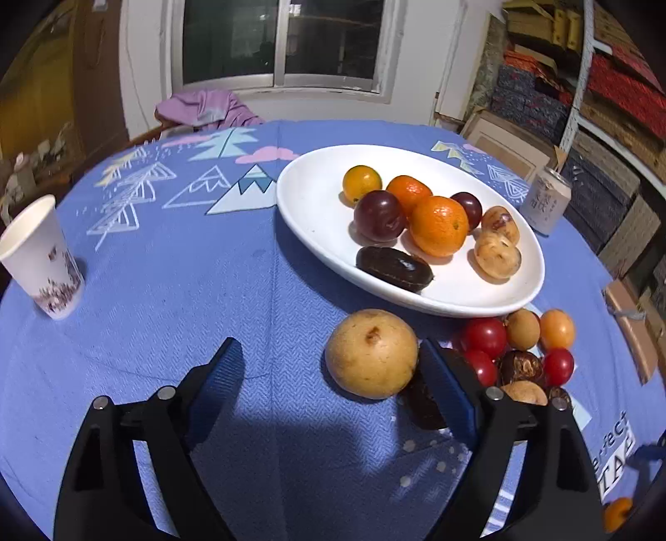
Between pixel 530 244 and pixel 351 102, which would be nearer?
pixel 530 244

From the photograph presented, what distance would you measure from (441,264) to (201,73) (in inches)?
56.88

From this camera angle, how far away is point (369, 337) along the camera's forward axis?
0.354 feet

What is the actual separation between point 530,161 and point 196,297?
135.9 centimetres

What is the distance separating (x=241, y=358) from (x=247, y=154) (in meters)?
0.297

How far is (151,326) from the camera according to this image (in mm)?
137

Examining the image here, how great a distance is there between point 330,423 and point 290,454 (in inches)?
1.05

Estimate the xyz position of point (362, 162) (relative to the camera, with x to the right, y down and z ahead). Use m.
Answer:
(0.039, -0.134, 0.284)

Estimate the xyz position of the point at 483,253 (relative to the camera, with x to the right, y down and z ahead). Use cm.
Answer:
(12.3, -1.7, 17.7)

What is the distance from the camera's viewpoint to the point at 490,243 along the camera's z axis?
174mm

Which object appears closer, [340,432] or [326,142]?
[340,432]

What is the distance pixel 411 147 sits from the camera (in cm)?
40.3

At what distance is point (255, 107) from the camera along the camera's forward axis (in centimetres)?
101.6

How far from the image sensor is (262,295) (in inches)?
6.48

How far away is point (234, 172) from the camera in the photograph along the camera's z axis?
0.279 m

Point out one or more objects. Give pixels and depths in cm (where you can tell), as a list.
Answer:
- white plate (316, 217): 21.2 cm
- tablecloth (166, 271): 16.9 cm
- window (283, 42)

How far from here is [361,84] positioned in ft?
3.667

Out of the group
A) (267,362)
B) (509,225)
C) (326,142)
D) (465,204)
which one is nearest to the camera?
(267,362)
